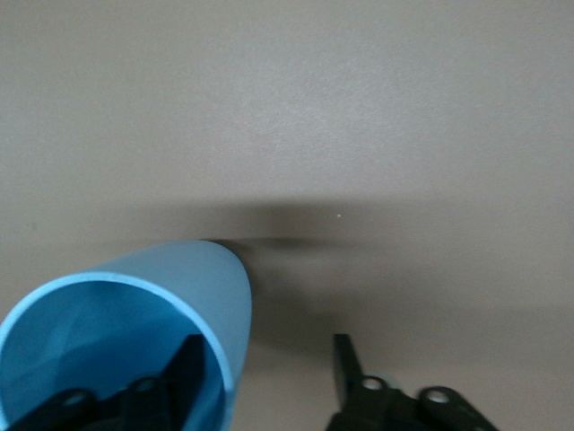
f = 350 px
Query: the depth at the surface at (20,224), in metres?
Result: 0.207 metres
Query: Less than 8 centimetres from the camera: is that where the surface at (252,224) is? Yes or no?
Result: No
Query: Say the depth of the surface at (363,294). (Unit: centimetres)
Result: 20.5 centimetres
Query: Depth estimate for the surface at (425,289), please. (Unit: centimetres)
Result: 20.2 centimetres
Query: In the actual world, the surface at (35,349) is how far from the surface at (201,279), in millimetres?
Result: 64 millimetres
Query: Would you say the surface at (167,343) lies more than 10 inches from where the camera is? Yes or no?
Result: No
